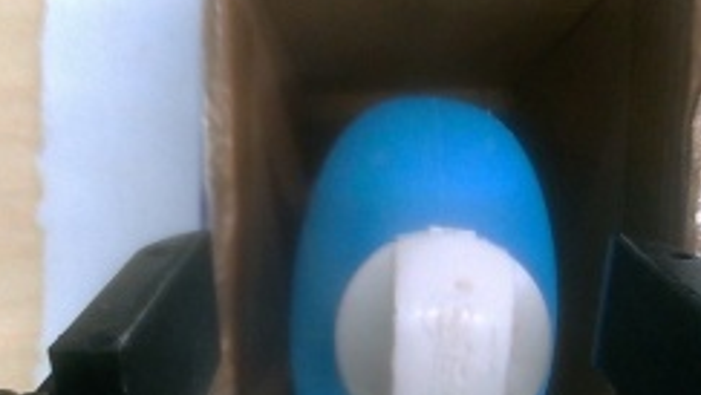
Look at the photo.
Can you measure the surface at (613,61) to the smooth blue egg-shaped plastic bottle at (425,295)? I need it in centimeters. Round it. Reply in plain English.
Straight-line distance, the surface at (613,61) to the smooth blue egg-shaped plastic bottle at (425,295): 11 cm.
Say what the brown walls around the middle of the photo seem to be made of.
Brown cardboard
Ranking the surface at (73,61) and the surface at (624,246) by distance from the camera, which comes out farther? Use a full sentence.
Of the surface at (73,61) and the surface at (624,246), the more remote from the camera is the surface at (73,61).
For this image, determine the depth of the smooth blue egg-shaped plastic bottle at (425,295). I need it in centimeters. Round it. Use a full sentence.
The distance between the lens and the smooth blue egg-shaped plastic bottle at (425,295) is 9 cm.
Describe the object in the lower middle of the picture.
It is a smooth, rounded blue object with a white cap-like part, possibly a bottle.
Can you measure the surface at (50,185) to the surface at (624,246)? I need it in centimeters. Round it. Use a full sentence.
distance from the surface at (50,185) to the surface at (624,246) is roughly 28 cm
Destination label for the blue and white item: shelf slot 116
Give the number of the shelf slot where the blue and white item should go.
The blue and white item should go in shelf slot 116.
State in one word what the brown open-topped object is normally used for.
Storage
